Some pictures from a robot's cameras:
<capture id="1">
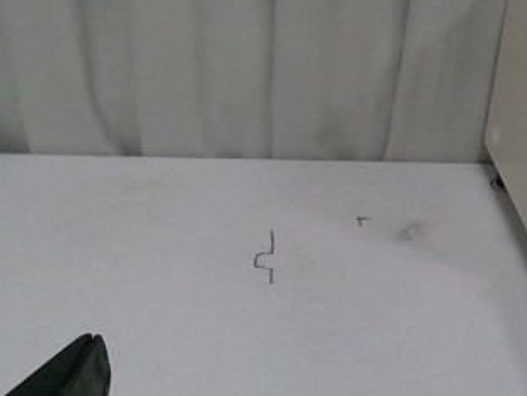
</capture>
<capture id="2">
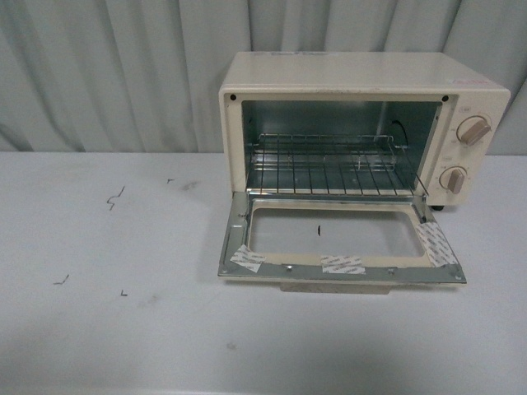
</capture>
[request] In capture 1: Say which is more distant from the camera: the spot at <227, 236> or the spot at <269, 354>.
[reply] the spot at <227, 236>
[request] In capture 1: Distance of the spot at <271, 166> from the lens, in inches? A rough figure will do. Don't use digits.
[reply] twenty-seven inches
